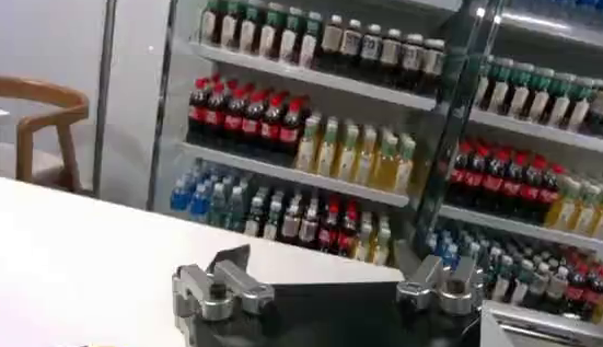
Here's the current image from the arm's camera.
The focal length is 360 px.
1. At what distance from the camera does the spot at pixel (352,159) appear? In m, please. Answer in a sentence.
The photo places the spot at pixel (352,159) at a depth of 1.32 meters.
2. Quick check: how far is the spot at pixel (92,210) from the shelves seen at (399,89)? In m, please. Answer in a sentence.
In the real scene, the spot at pixel (92,210) and the shelves seen at (399,89) are separated by 1.04 meters, point to point.
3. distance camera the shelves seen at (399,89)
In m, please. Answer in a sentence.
The shelves seen at (399,89) sit 1.28 meters from the camera.
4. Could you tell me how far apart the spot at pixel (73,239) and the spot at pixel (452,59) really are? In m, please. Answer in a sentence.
The Euclidean distance from the spot at pixel (73,239) to the spot at pixel (452,59) measures 1.16 meters.
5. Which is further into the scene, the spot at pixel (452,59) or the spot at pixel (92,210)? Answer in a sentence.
Of the spot at pixel (452,59) and the spot at pixel (92,210), the camera is farther from the spot at pixel (452,59).
